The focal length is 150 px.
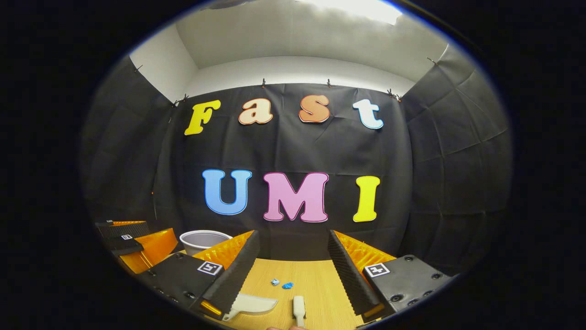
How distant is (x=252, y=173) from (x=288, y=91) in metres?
0.673

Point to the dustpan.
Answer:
(252,304)

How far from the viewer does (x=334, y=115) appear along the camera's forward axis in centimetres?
83.5

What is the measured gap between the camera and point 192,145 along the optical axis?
2.556ft

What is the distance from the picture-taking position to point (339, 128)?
2.674 feet

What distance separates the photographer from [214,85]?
1.277m

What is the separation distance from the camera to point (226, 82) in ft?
4.216

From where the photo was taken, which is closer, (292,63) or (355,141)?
(355,141)

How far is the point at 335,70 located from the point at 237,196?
1.859 m

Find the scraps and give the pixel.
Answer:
(288,285)

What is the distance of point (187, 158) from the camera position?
0.765 metres

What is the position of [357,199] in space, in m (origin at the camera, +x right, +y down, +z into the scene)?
(0.357, 0.198, 0.754)

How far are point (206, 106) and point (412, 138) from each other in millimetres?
1553

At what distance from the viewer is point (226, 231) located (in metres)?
0.713

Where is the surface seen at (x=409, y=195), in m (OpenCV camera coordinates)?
(0.793, 0.205, 0.754)

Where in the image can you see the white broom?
(298, 308)

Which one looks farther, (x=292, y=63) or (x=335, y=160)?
(x=292, y=63)

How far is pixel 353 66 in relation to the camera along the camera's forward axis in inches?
55.23

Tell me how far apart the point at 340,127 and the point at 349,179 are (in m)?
0.354
